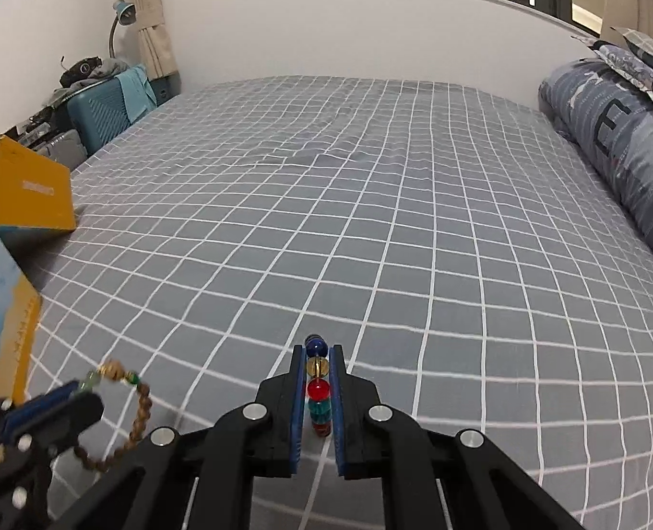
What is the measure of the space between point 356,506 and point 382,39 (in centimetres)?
110.7

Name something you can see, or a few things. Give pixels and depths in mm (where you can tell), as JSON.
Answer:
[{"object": "teal suitcase", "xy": [106, 110], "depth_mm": 740}, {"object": "colourful glass bead bracelet", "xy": [317, 388]}]

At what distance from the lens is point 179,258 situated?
29.6cm

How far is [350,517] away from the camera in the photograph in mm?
119

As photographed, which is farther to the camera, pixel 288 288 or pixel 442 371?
pixel 288 288

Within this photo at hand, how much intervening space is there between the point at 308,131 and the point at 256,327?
52.1 cm

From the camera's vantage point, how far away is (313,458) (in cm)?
14.7

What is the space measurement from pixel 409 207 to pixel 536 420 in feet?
0.945

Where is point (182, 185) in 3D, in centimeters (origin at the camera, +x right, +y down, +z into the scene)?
(-24.3, -13.8, 44.8)

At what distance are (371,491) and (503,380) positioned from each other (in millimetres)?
123

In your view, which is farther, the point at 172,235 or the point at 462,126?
the point at 462,126

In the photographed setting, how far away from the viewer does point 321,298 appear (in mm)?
247

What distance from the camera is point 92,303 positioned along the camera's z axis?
243 millimetres

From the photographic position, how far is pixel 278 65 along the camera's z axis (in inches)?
35.62

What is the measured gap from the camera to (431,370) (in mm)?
190

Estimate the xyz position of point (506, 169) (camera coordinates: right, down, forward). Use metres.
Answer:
(0.351, -0.192, 0.479)

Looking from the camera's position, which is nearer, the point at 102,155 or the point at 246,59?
the point at 102,155

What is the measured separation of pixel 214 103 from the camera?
0.821 meters
